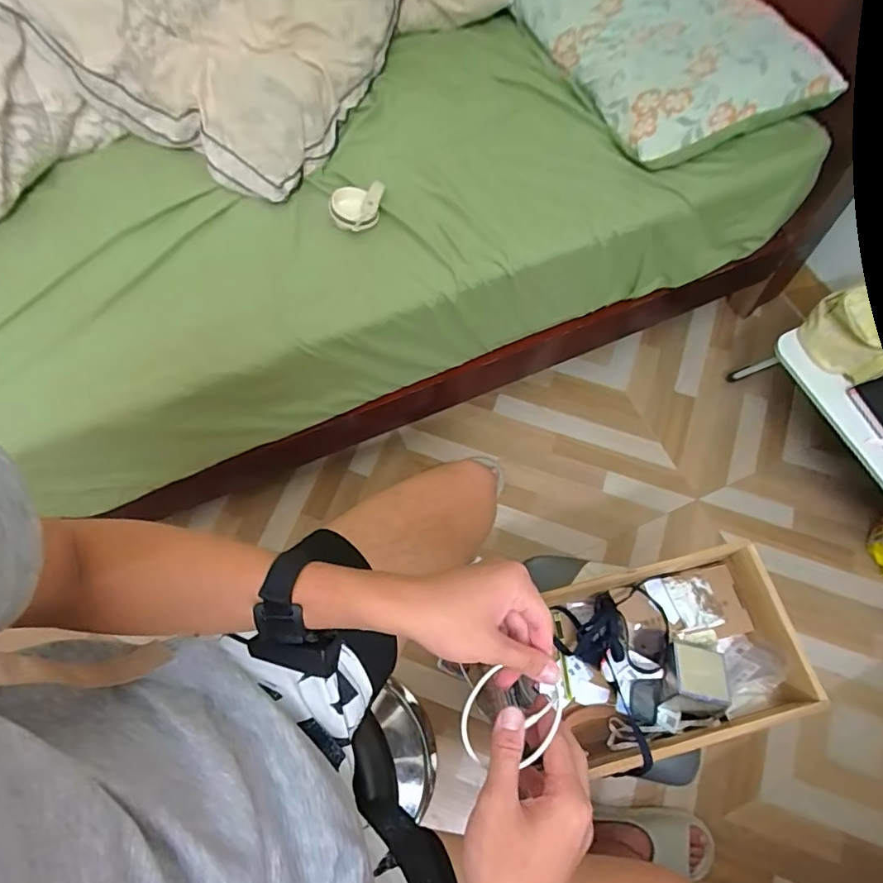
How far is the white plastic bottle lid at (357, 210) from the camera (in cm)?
93.9
